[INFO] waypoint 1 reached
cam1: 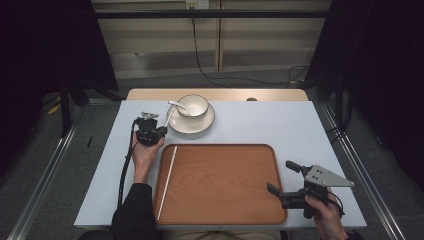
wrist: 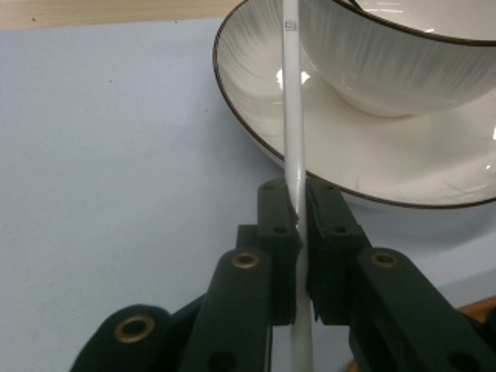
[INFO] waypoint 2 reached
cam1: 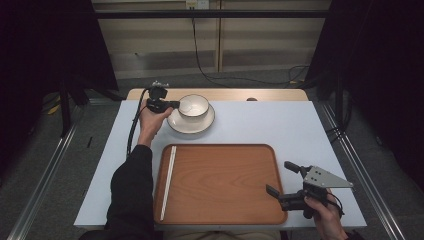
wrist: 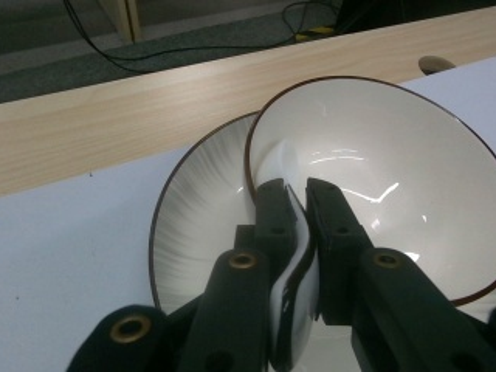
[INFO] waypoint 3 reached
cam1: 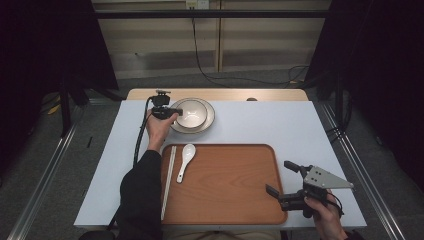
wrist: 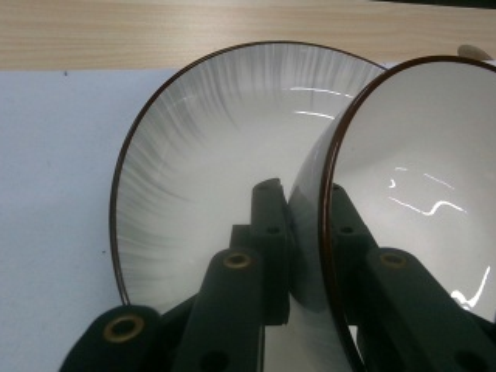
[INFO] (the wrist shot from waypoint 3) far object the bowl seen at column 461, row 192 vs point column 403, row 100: The bowl seen at column 461, row 192.
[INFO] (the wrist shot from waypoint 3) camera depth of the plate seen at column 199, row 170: 14.6 cm.
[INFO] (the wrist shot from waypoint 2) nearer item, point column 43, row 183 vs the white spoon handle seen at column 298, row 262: The white spoon handle seen at column 298, row 262.
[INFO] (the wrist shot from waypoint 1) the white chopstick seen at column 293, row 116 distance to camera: 10.1 cm.
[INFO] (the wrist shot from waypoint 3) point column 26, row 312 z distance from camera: 11.6 cm.
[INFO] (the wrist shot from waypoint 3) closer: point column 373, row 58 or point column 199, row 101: Point column 199, row 101.
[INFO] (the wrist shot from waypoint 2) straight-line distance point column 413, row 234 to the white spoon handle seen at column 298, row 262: 12.4 cm.
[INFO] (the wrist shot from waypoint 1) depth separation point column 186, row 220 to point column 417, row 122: 3.1 cm.
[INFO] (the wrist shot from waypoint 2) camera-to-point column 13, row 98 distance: 112.5 cm.
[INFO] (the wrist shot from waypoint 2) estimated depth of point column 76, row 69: 123.7 cm.
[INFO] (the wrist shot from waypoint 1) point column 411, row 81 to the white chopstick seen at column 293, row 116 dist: 6.4 cm.
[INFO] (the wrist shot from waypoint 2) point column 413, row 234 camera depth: 17.4 cm.
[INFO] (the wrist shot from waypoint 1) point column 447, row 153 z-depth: 17.4 cm.
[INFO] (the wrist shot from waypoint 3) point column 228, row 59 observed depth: 15.4 cm.
